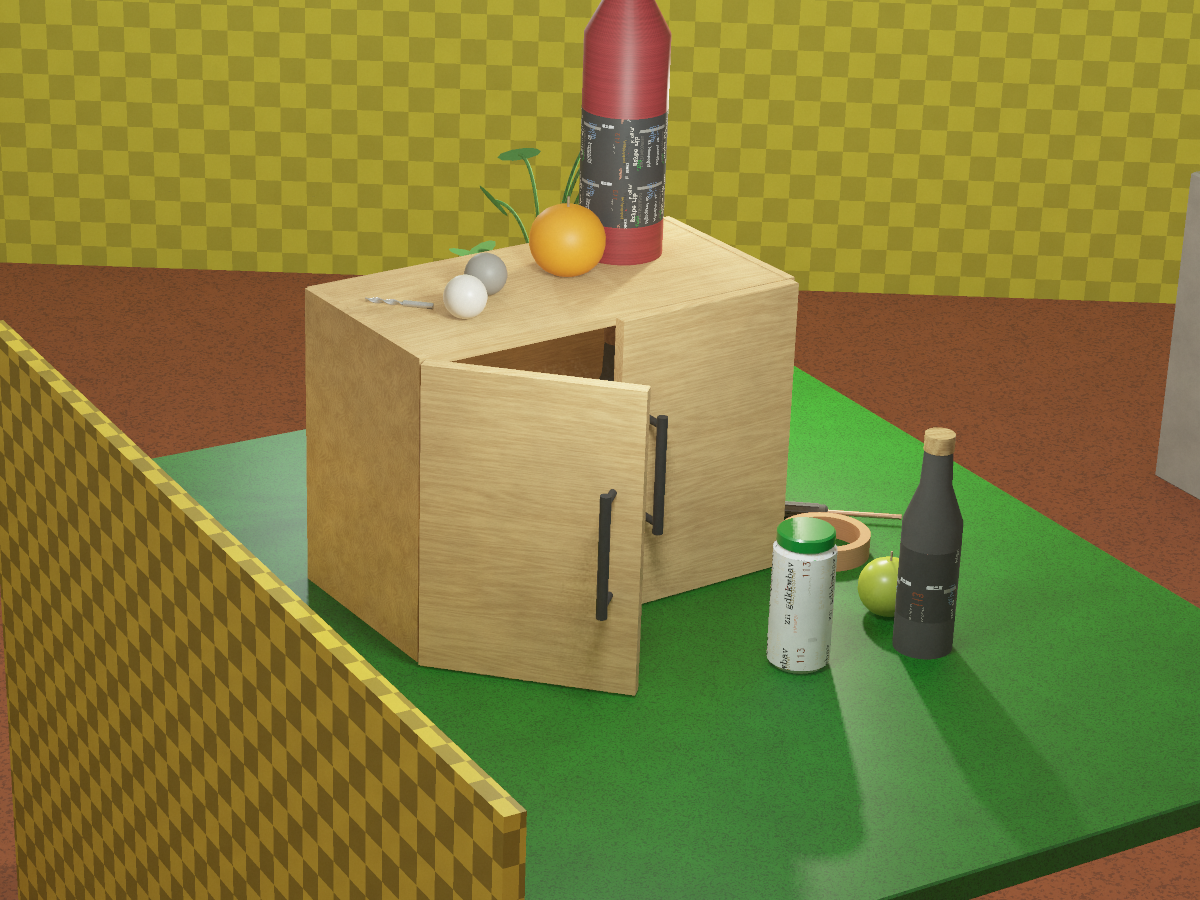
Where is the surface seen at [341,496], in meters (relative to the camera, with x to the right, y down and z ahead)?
(-0.258, 0.046, 2.872)

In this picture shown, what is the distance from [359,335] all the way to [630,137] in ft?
1.149

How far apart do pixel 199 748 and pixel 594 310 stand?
1.870 feet

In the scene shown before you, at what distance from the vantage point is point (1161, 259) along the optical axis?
19.261 ft

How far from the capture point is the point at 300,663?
248.0 cm

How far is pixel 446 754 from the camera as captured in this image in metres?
2.264

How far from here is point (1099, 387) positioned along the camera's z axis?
5.472m

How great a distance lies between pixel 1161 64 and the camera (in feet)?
18.726

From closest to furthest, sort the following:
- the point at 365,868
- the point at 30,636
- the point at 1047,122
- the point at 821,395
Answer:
the point at 365,868
the point at 30,636
the point at 821,395
the point at 1047,122

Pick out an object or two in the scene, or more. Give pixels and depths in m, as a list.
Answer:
- bottle (929, 556): 2.805 m

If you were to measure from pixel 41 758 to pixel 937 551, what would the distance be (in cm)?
105.6

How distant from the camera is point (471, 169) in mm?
5816

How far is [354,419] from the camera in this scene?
2.815 meters

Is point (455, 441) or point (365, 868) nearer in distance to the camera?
point (365, 868)

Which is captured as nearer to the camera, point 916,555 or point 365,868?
point 365,868

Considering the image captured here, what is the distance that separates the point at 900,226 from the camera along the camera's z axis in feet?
19.196

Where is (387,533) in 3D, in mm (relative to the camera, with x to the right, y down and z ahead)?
(-208, 82, 2807)

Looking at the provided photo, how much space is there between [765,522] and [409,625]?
0.417 metres
